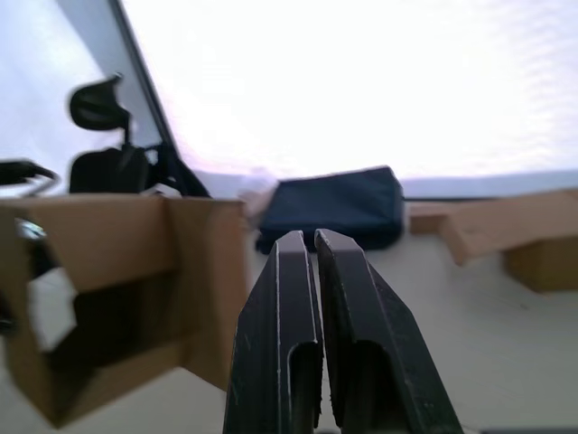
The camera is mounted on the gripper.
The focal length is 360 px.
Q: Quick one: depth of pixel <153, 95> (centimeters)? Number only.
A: 92.7
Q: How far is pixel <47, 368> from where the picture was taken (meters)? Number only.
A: 0.145
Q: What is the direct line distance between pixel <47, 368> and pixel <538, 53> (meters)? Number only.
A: 0.703
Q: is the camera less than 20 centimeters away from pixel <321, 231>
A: yes
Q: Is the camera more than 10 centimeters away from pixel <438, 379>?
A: no
